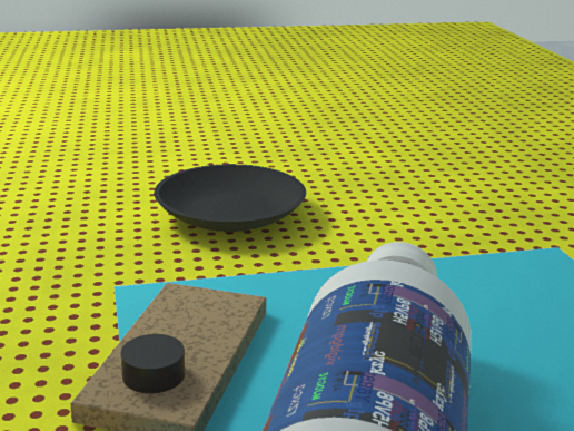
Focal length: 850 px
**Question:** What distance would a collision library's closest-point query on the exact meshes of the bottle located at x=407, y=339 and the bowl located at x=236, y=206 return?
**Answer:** about 4 inches

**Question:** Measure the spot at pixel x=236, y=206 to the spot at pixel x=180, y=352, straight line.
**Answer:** about 7 inches

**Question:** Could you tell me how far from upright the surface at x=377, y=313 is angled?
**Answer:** about 87°

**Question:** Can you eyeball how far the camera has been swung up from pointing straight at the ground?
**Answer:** about 66°

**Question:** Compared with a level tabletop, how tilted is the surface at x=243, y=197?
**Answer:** about 1°

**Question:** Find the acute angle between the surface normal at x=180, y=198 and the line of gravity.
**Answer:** about 33°

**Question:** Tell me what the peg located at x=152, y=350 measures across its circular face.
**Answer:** about 1 inch

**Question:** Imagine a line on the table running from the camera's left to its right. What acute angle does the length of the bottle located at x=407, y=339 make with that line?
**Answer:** about 77°

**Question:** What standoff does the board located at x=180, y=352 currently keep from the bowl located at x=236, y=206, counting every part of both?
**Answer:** about 2 inches

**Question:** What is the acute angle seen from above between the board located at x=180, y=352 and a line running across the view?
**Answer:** about 76°

